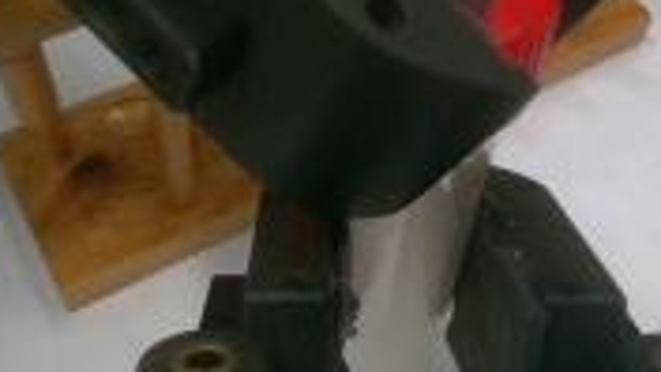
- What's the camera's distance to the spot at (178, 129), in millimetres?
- That's 226 mm.
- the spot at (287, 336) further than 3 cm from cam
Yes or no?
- yes
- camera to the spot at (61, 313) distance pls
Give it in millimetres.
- Roughly 246 mm from the viewpoint.
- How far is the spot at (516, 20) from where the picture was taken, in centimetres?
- Somewhere near 8 cm.
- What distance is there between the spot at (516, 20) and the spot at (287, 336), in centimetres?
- Just about 4 cm.
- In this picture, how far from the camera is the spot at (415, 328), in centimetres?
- It's about 10 cm away.
